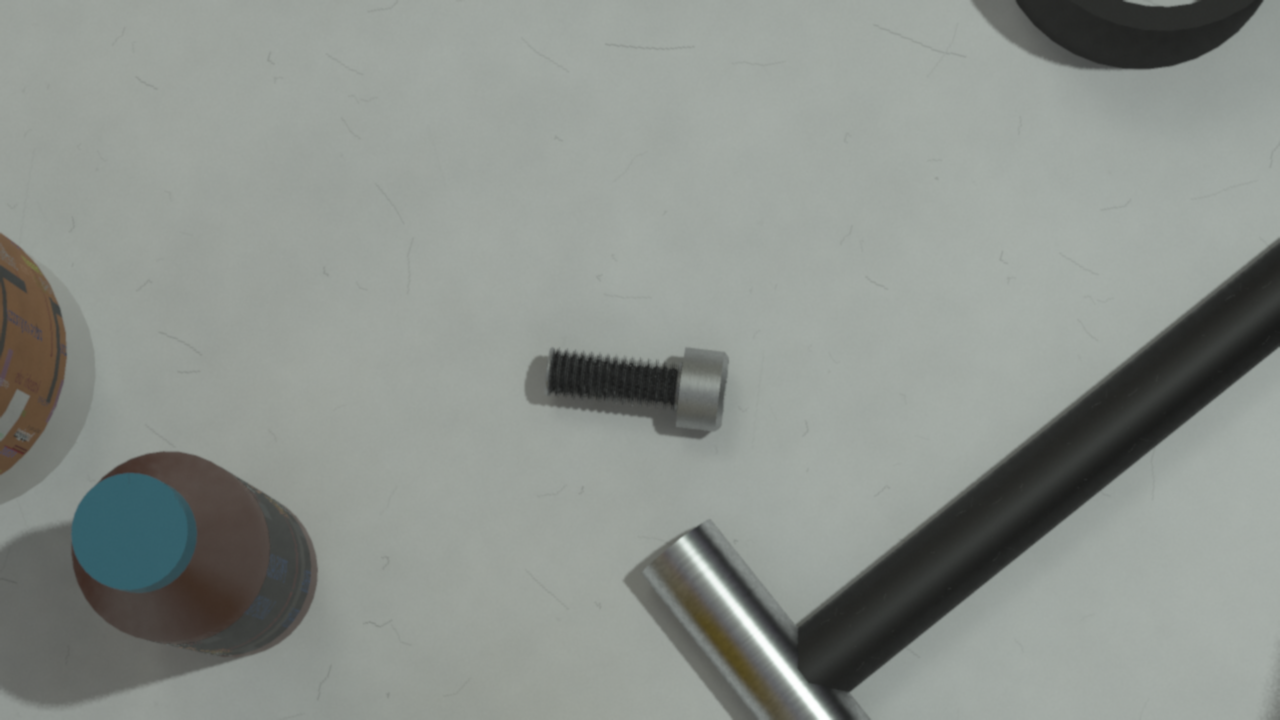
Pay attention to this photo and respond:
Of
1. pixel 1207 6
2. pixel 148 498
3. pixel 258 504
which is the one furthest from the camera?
pixel 1207 6

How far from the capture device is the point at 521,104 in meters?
0.905

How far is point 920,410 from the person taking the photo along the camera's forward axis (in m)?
0.888

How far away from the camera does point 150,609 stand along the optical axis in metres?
0.757

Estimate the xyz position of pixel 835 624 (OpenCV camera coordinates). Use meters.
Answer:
(0.059, 0.079, 0.855)

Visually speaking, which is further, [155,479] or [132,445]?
[132,445]

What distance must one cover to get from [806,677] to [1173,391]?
0.141m

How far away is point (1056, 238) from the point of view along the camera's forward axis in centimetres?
89.4

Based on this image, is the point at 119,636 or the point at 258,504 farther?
the point at 119,636

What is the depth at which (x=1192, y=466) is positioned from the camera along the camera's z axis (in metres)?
0.883

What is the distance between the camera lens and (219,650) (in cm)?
83.8

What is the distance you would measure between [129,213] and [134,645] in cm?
13.7

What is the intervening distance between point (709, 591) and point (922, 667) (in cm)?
7.4

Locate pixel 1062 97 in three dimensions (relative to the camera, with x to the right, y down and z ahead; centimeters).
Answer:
(13.4, -8.3, 90.1)

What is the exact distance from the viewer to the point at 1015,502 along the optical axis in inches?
33.76

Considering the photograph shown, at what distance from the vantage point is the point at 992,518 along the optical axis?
0.857 metres
